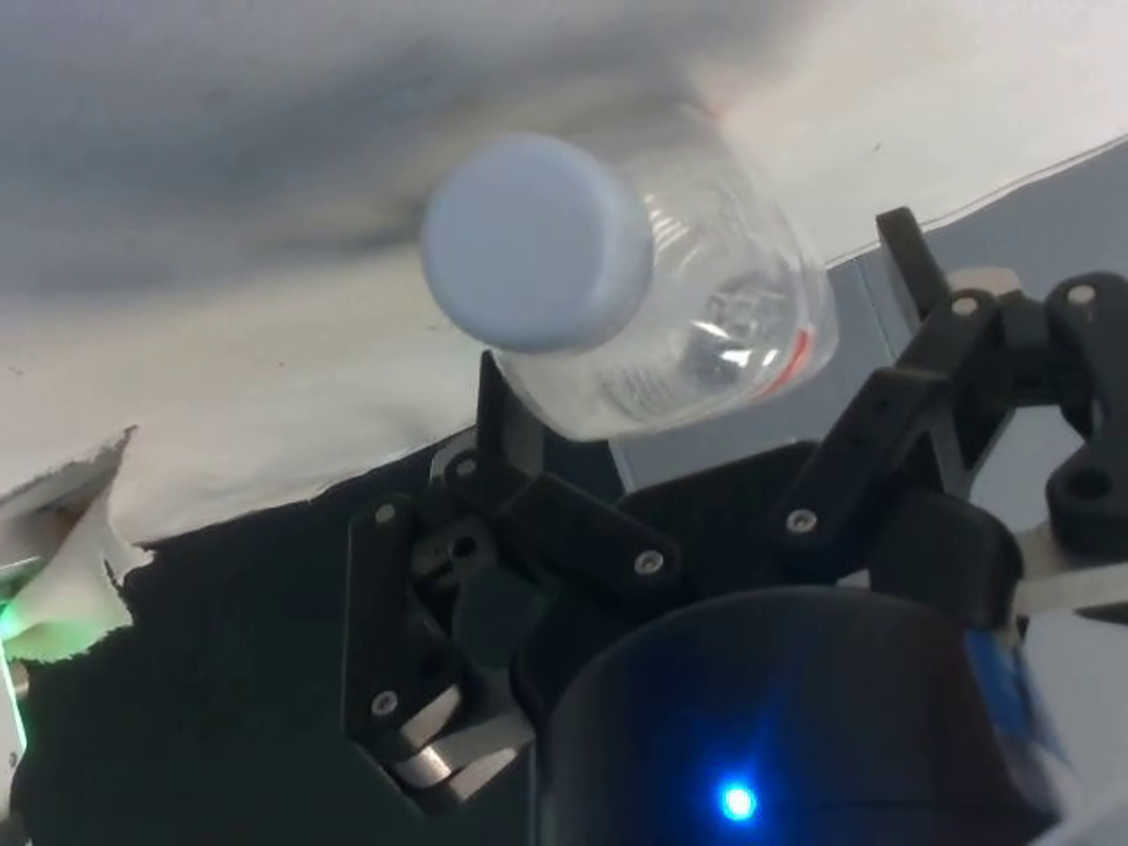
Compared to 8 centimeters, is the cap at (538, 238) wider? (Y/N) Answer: N
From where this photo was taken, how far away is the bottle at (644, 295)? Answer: 16.4 centimeters
